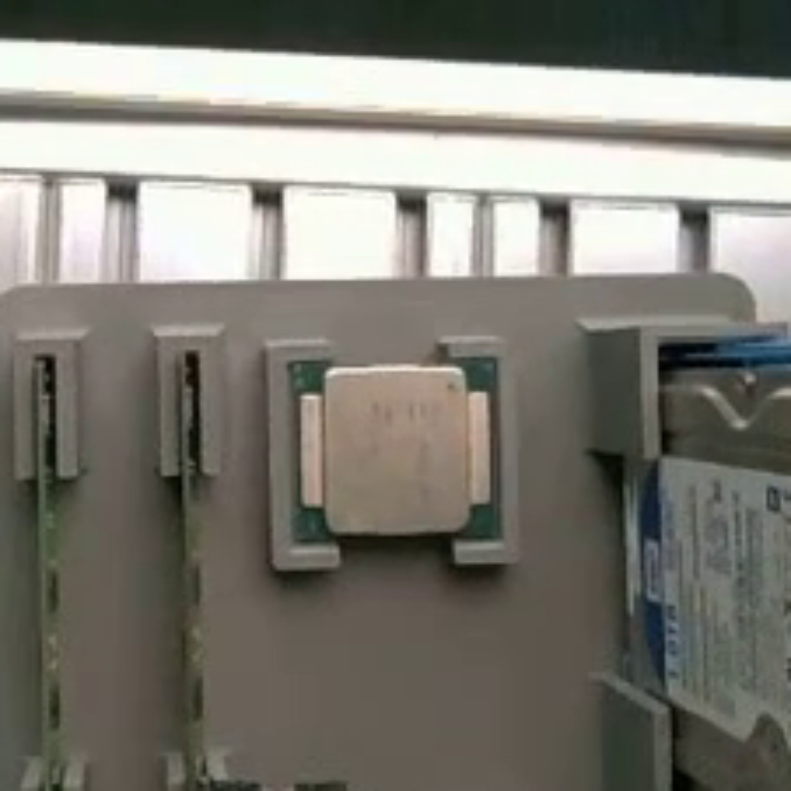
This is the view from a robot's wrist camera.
**Would a ruler show the square silver processor seen at x=393, y=456 as wider than 20 millimeters? True or false?**
true

**From this vantage point, how far off is the square silver processor seen at x=393, y=456, in millimeters?**
355 millimeters

